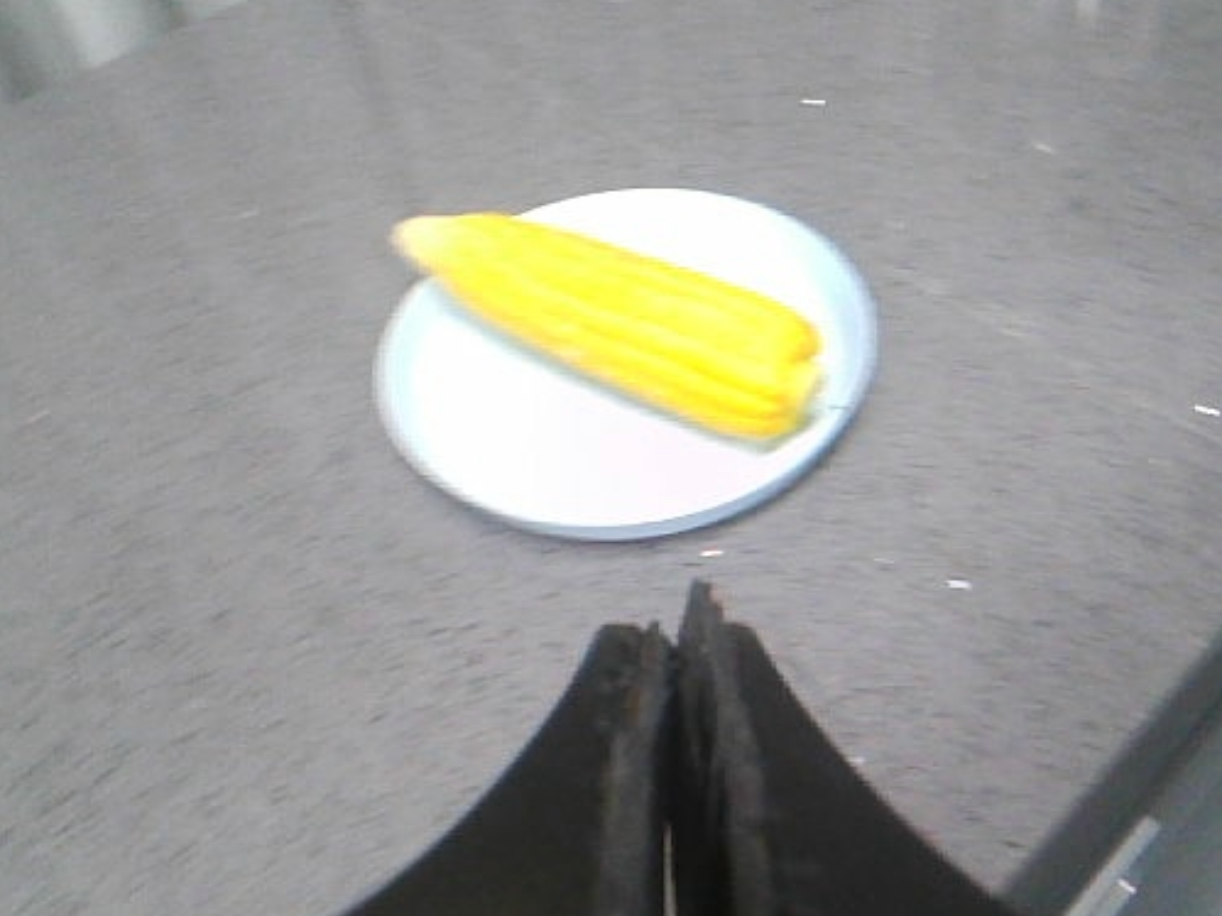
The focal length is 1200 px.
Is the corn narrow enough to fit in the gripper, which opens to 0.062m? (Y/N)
Y.

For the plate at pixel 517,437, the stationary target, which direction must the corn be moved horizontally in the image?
Left.

